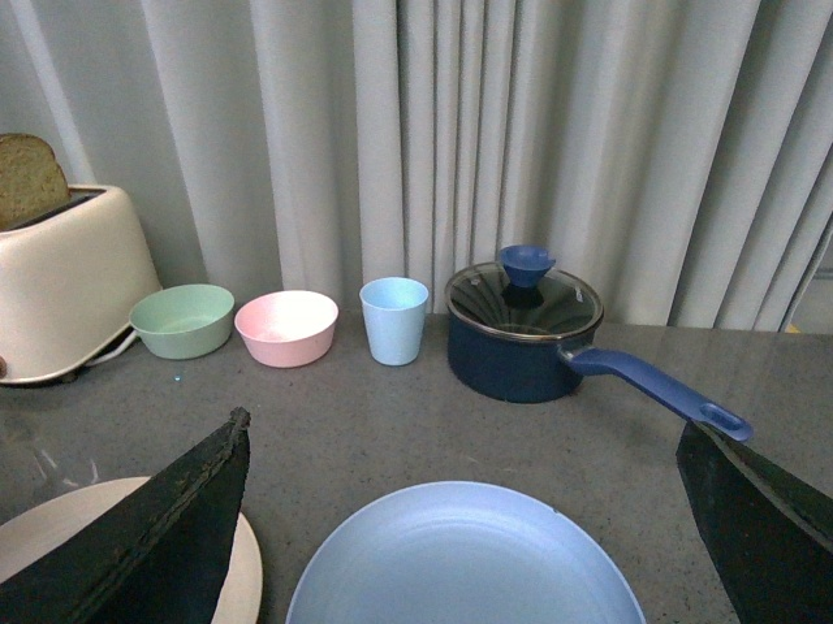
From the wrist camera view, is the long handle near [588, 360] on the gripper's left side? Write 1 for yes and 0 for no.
0
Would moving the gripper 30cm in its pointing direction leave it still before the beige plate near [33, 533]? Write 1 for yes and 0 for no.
0
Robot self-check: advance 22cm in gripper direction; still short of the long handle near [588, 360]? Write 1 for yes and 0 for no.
1
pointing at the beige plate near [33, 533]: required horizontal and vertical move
28.8cm left; 25.3cm down.
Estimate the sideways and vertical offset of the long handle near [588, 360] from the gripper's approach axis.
14.8cm right; 20.1cm down.
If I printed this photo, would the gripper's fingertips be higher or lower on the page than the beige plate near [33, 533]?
Higher.
